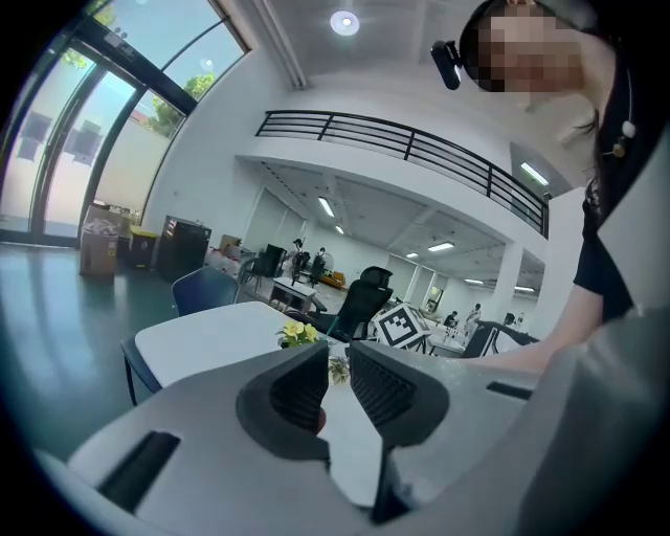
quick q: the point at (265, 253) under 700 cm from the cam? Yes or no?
Yes.

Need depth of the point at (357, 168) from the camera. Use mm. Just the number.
2023

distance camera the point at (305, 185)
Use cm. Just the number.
368.6

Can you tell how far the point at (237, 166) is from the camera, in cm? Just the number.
261.0

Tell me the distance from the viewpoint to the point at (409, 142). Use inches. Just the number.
80.2

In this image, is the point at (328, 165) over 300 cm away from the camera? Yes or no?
No.

